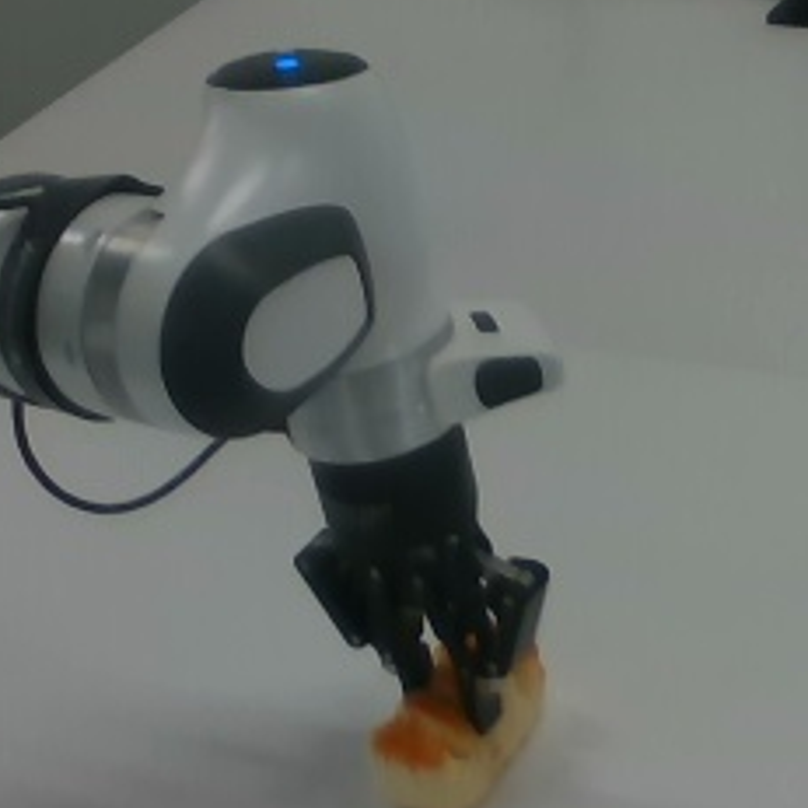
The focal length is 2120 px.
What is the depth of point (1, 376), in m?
0.897
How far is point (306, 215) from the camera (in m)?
0.862
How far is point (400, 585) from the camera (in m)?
1.024
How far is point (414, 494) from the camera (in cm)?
96.7
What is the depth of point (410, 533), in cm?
97.5
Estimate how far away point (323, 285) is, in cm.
85.7
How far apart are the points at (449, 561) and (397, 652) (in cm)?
7.8
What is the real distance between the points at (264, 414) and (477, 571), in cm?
17.6
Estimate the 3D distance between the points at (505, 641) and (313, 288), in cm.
23.3
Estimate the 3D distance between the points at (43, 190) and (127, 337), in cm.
10.7
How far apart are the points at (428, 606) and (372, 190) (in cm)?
22.1
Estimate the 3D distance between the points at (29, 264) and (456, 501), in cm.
23.0
